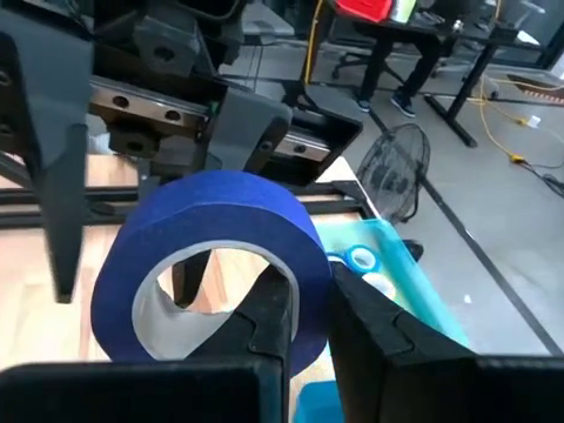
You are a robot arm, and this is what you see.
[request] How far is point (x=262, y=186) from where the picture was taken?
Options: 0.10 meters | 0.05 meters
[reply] 0.10 meters
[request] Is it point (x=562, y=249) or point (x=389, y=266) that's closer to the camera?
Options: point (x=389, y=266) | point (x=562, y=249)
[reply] point (x=389, y=266)
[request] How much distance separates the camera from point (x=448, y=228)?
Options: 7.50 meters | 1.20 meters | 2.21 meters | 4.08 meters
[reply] 2.21 meters
